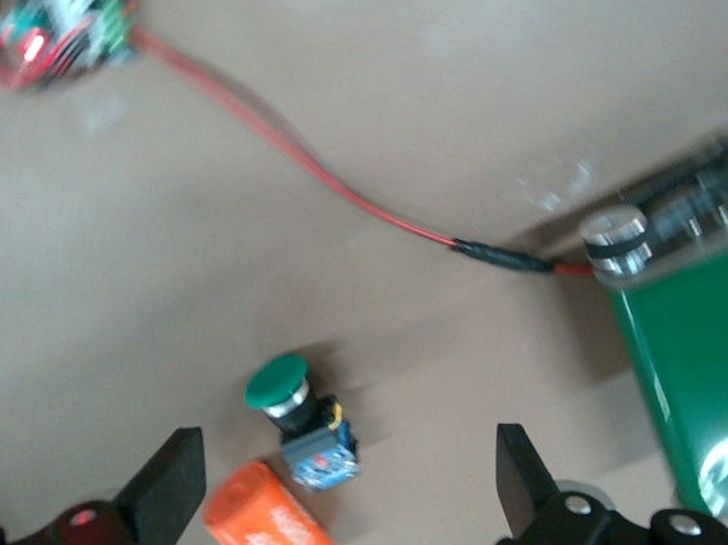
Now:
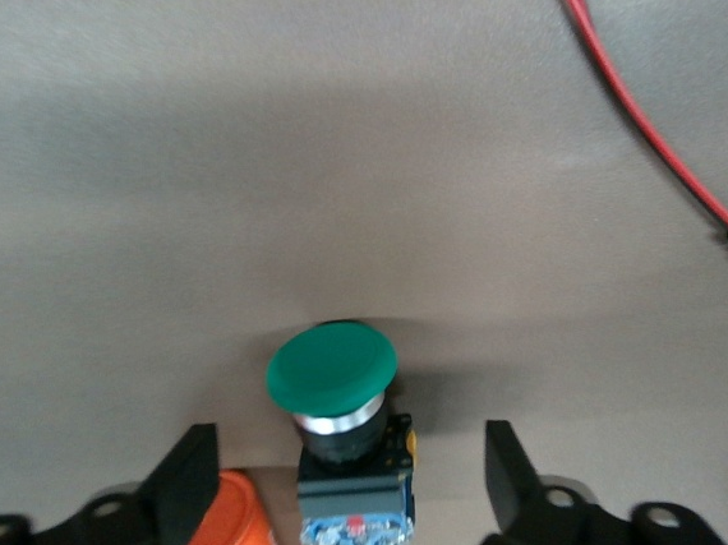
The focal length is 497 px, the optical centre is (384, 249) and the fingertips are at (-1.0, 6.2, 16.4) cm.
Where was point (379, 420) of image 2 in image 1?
[310, 400]
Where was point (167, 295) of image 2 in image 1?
[184, 373]
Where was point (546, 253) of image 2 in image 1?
[366, 286]
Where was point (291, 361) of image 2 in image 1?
[256, 385]
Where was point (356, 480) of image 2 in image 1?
[308, 435]
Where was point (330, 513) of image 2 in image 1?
[302, 458]
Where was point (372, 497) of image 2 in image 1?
[319, 442]
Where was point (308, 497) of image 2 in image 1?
[287, 452]
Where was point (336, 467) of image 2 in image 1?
[296, 432]
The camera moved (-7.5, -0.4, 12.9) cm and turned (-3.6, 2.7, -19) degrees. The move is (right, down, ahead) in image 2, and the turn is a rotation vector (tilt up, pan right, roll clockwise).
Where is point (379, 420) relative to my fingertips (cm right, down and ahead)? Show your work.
In image 1: (310, 400)
Lens distortion: small
Without the rotation = (310, 400) rotated by (3.6, -2.7, 19) degrees = (248, 333)
Shift in x = 248 − 379 = -131 px
Pixels from centre = 248 − 384 = -136 px
Depth = (focal length × move right − pixels from centre × move ahead) ÷ shift = (497 × (-7.5) − (-136) × 12.9) ÷ (-131) = (-3727.5 − (-1754.4)) ÷ (-131) = -1973.1 ÷ (-131) = 15.1 cm
Right of the camera = (x − centre x) × depth ÷ focal length = (379 − 384) × 15.1 ÷ 497 = -0.2 cm
Down from the camera = (y − centre y) × depth ÷ focal length = (420 − 249) × 15.1 ÷ 497 = 5.2 cm
From the fingertips = (right, down, depth) − fingertips = (-0.2, 5.2, 15.1) − (-1.0, 6.2, 16.4) = (0.8, -1.0, -1.3) cm
Would closing now pinch that exact spot? maybe
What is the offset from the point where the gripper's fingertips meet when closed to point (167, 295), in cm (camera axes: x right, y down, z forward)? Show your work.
In image 1: (184, 373)
Lens distortion: small, but the shift is too small to rely on once the turn is undone
Depth by eye ≈ 15.8 cm
Right of the camera = (x − centre x) × depth ÷ focal length = (167 − 384) × 15.8 ÷ 497 = -6.9 cm
Down from the camera = (y − centre y) × depth ÷ focal length = (295 − 249) × 15.8 ÷ 497 = 1.5 cm
From the fingertips = (right, down, depth) − fingertips = (-6.9, 1.5, 15.8) − (-1.0, 6.2, 16.4) = (-5.9, -4.7, -0.6) cm
Would closing now pinch that exact spot? no
